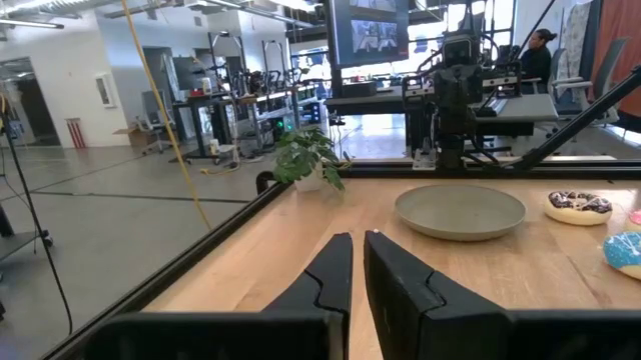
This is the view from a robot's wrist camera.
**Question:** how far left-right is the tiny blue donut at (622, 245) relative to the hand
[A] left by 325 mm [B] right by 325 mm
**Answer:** [B] right by 325 mm

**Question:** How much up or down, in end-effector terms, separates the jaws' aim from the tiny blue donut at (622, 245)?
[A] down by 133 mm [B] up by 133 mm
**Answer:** [A] down by 133 mm

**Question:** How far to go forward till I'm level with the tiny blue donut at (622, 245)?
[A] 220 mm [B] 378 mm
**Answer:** [A] 220 mm

